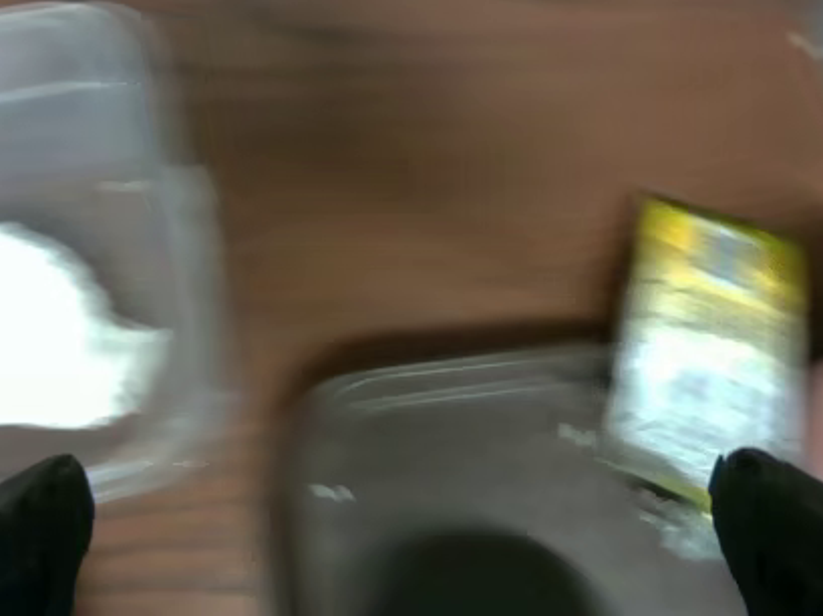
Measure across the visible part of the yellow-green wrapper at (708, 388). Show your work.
Real size ~ 12.9 cm
Edges: (684, 551), (734, 223)
Apparent size = sqrt((734 - 684)**2 + (551 - 223)**2) = 332 px
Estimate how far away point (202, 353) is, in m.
0.26
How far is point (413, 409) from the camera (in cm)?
25.5
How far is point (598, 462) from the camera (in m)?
0.26
